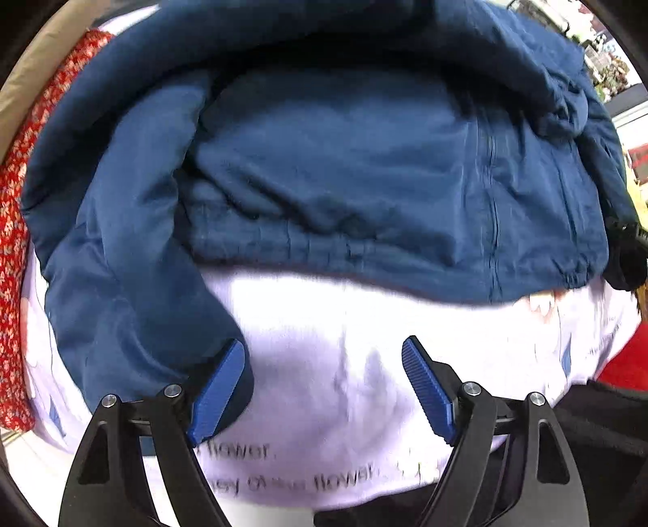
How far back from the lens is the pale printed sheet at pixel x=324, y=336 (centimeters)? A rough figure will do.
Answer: 14 cm.
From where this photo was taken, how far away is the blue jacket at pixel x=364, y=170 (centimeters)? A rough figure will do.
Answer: 14 cm.
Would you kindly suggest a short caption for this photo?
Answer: Gripper reaching towards piled fabrics
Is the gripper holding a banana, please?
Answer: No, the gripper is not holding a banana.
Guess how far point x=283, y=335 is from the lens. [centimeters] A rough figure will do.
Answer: 14 cm.
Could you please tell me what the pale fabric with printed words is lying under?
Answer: It is lying under a navy blue garment.
